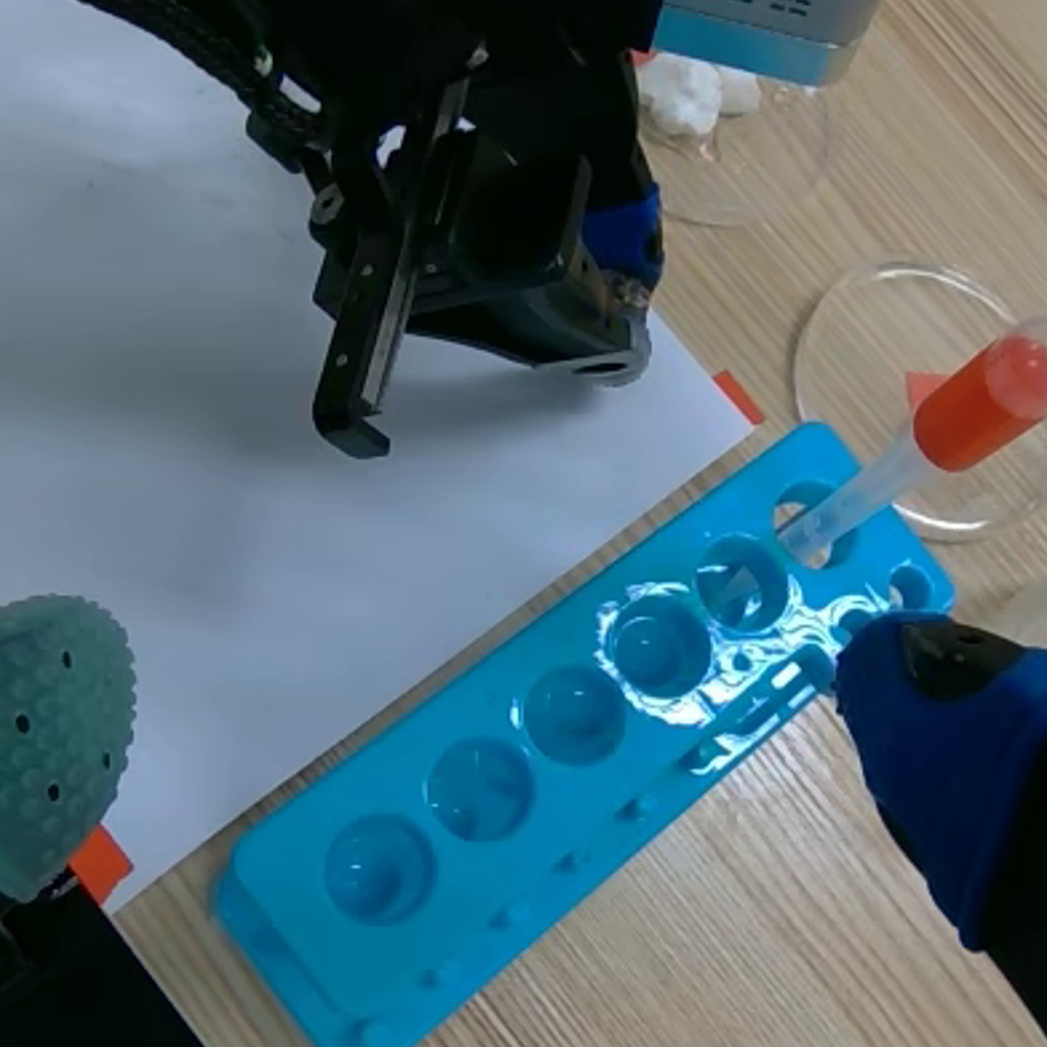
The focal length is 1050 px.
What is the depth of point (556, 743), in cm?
22.9
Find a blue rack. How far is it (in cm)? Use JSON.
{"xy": [572, 791], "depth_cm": 22.1}
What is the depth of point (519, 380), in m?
0.292
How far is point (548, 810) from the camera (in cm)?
21.8
